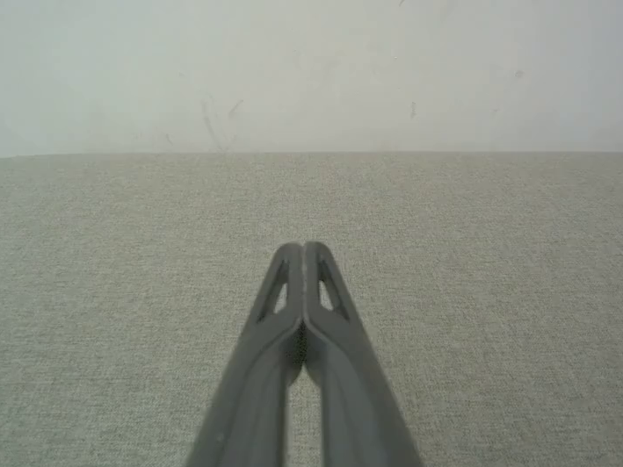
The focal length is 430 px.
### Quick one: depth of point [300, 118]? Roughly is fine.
Roughly 571 millimetres.

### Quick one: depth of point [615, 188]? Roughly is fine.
Roughly 328 millimetres.

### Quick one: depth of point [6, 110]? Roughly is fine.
Roughly 565 millimetres.

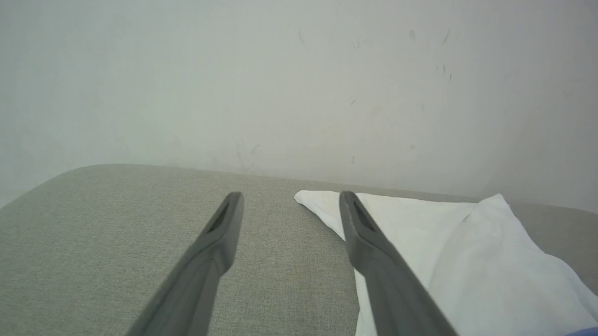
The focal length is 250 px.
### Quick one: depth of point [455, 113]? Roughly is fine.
Roughly 524 millimetres.

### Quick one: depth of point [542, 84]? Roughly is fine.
Roughly 485 millimetres.

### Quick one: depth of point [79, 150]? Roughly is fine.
Roughly 605 millimetres.

